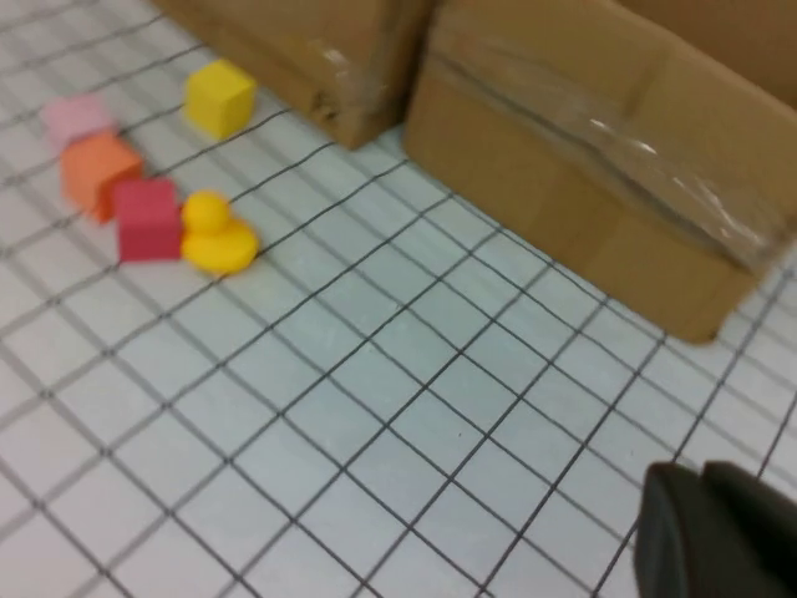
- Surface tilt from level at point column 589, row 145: 80°
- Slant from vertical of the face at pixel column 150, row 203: 88°
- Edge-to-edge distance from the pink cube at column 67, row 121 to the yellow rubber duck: 7.5 centimetres
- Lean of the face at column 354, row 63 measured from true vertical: 3°
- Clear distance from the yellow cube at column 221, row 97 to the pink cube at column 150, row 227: 9.0 centimetres
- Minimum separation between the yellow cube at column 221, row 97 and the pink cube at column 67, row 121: 6.4 centimetres
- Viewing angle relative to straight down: 42°
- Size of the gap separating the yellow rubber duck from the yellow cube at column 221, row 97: 9.7 centimetres
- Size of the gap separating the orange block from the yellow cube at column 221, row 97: 7.9 centimetres
